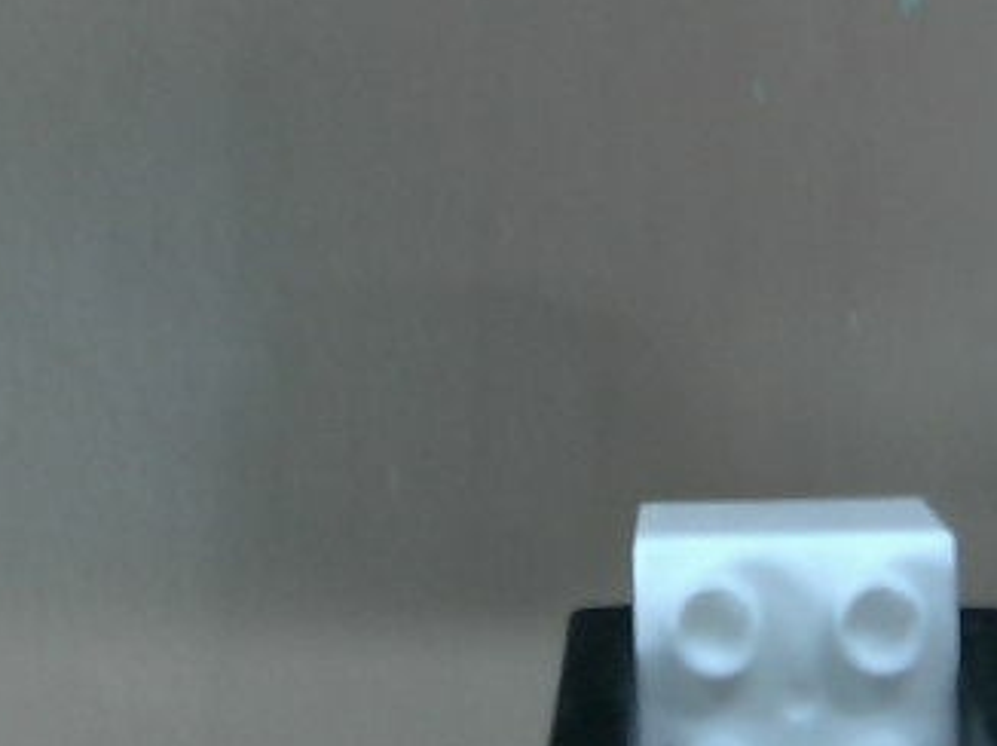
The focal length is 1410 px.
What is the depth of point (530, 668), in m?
0.23
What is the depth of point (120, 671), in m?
0.23
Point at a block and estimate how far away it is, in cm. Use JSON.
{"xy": [796, 622], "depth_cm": 13.6}
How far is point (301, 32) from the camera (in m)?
0.24
